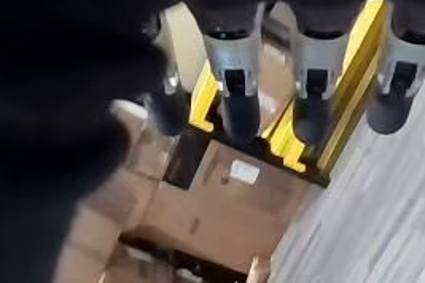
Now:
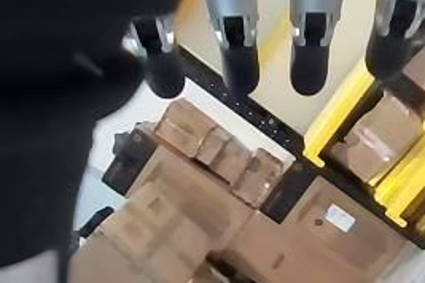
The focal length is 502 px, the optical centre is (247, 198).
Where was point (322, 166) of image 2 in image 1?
[212, 129]
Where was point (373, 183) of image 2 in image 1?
[266, 135]
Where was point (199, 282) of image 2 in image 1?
[113, 272]
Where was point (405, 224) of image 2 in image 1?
[304, 168]
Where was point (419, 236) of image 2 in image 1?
[320, 174]
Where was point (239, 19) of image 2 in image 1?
moved
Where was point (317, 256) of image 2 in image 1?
[230, 213]
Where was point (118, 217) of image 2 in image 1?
hidden
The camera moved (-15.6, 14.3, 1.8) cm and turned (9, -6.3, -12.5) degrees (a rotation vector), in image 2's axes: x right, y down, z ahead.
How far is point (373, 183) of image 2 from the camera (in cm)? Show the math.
Same point in image 1: (266, 135)
Lens distortion: small
Corrected for the turn = (266, 135) rotated by (-9, 6.3, 12.5) degrees = (326, 225)
Parallax in x = 326 - 373 = -47 px
Pixels from centre = 326 - 247 = 79 px
Depth = (focal length * move right - pixels from centre * move ahead) / parallax = (502 * (-15.6) - 79 * 1.8) / (-47) = (-7831.2 - 142.2) / (-47) = -7973.4 / (-47) = 169.6 cm
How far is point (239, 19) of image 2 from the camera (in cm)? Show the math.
Same point in image 1: it moved, so can't triangulate
Depth: about 19.0 cm
